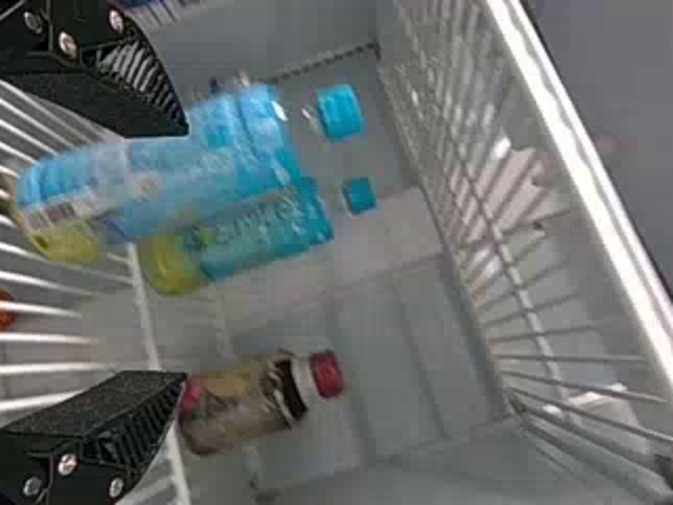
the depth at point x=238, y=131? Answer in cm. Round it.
25 cm, roughly.

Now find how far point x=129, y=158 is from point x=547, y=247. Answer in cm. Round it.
They're about 24 cm apart.

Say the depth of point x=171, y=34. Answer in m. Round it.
0.47 m from the camera.

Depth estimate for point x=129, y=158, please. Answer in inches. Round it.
10 in, roughly.

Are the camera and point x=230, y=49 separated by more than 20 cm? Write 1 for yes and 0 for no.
1

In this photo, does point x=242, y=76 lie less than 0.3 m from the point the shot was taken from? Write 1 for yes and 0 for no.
0

